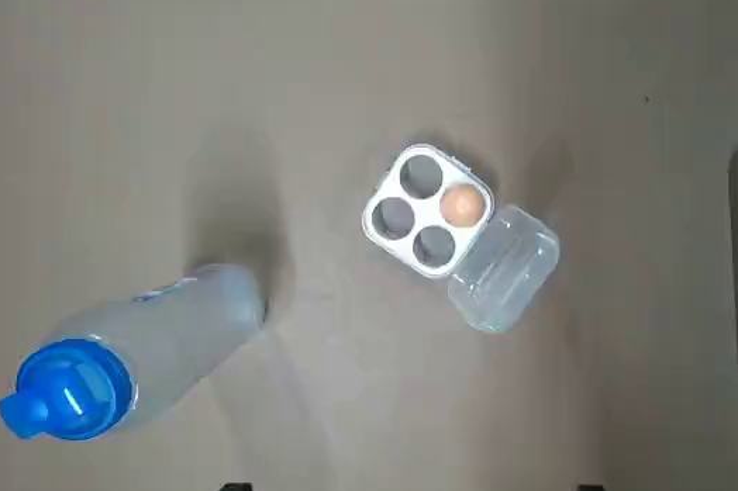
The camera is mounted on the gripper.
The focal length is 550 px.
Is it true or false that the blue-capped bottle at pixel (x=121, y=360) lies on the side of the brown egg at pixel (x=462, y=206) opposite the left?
false
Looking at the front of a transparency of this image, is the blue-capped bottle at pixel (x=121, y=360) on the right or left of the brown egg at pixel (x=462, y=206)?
left
